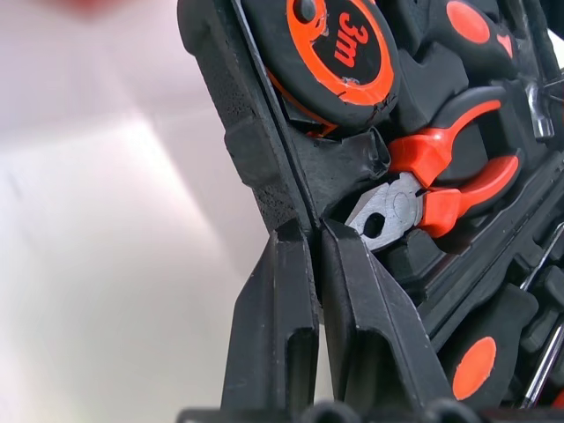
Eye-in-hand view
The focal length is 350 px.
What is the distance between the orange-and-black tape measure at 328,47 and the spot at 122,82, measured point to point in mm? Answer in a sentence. The straight-line distance between the orange-and-black tape measure at 328,47 and the spot at 122,82 is 153 millimetres.
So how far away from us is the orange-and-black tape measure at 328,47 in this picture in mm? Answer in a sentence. The camera's distance to the orange-and-black tape measure at 328,47 comes out to 101 millimetres.
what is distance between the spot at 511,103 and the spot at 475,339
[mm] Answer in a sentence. Measured in 3D, the distance from the spot at 511,103 to the spot at 475,339 is 106 millimetres.
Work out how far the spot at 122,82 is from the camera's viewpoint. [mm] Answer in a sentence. The depth of the spot at 122,82 is 206 millimetres.
